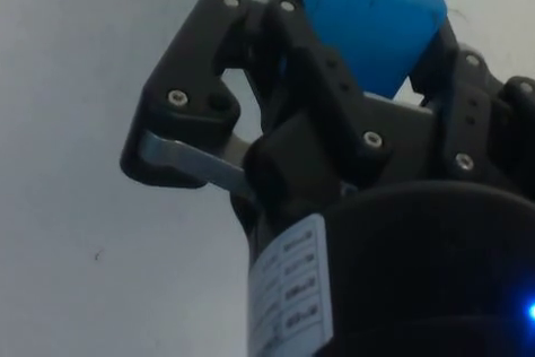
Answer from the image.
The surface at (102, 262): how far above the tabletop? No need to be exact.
0 mm.
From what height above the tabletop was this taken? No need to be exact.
391 mm.
